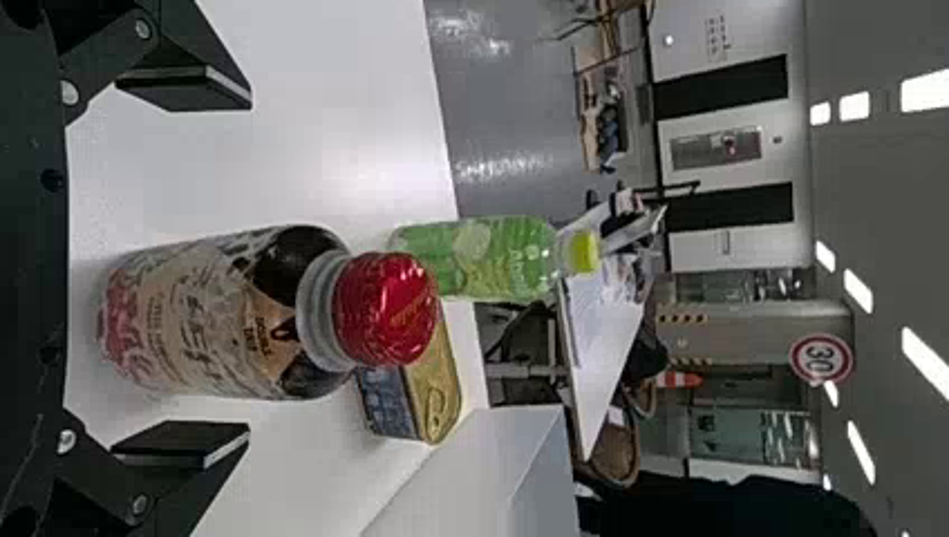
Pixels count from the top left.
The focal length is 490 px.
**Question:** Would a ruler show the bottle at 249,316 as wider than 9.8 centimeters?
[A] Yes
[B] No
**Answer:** B

